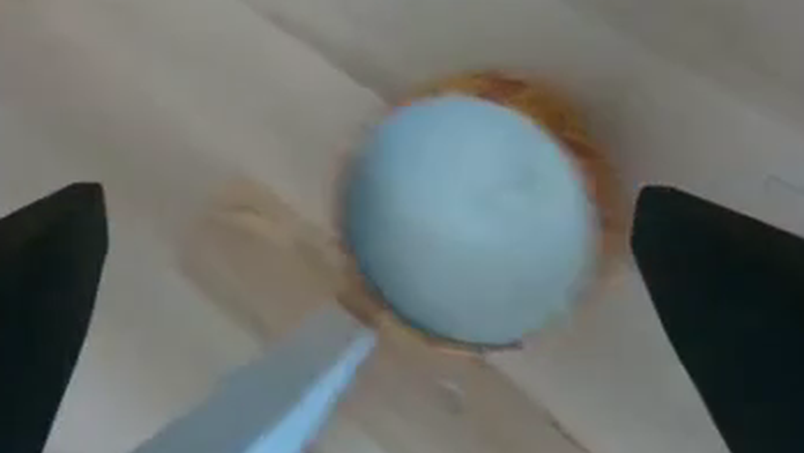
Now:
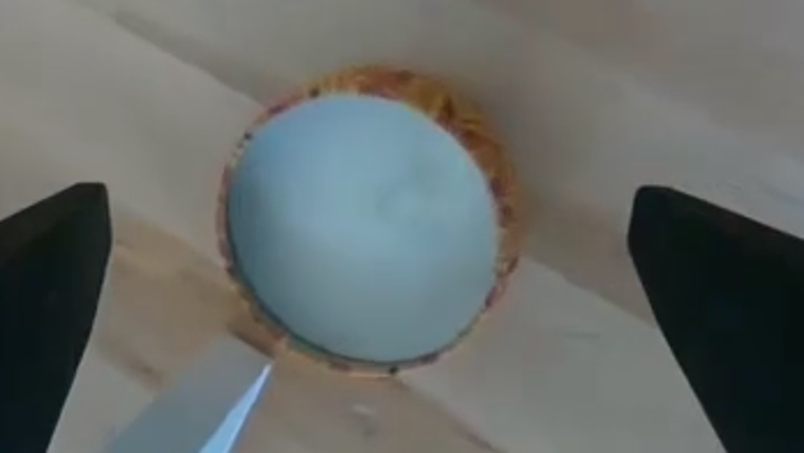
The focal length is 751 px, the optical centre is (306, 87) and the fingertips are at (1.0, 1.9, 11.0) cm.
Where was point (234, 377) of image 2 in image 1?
[326, 350]
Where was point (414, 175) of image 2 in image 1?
[519, 178]
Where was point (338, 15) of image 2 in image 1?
[460, 20]
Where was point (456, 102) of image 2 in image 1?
[564, 113]
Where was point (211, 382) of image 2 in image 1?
[304, 352]
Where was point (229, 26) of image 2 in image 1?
[359, 24]
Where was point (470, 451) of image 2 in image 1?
[549, 437]
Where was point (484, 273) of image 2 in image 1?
[570, 274]
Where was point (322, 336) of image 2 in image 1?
[419, 314]
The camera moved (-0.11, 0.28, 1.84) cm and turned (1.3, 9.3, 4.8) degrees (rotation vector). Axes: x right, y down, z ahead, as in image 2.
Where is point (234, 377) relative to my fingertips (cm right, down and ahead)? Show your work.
Same point in image 1: (326, 350)
Lens distortion: small
Corrected for the turn = (326, 350) rotated by (-1.3, -9.3, -4.8) degrees = (226, 374)
Shift in x = 226 - 234 = -8 px, too small to triangulate
Estimated depth ≈ 19.3 cm
Right of the camera = (x - centre x) · depth / focal length = (234 - 306) · 19.3 / 751 = -1.9 cm
Down from the camera = (y - centre y) · depth / focal length = (377 - 87) · 19.3 / 751 = 7.5 cm
From the fingertips = (right, down, depth) - fingertips = (-1.9, 7.5, 19.3) - (1.0, 1.9, 11.0) = (-2.9, 5.6, 8.3) cm
If I closed now, would that point be between the fingertips? no
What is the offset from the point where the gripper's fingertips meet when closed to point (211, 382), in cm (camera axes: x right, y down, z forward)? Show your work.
Same point in image 1: (304, 352)
Lens distortion: small
Corrected for the turn = (304, 352) rotated by (-1.3, -9.3, -4.8) degrees = (204, 379)
Shift in x = 204 - 211 = -7 px, too small to triangulate
Estimated depth ≈ 19.1 cm
Right of the camera = (x - centre x) · depth / focal length = (211 - 306) · 19.1 / 751 = -2.4 cm
Down from the camera = (y - centre y) · depth / focal length = (382 - 87) · 19.1 / 751 = 7.5 cm
From the fingertips = (right, down, depth) - fingertips = (-2.4, 7.5, 19.1) - (1.0, 1.9, 11.0) = (-3.4, 5.6, 8.1) cm
If I closed now, would that point be between the fingertips? no
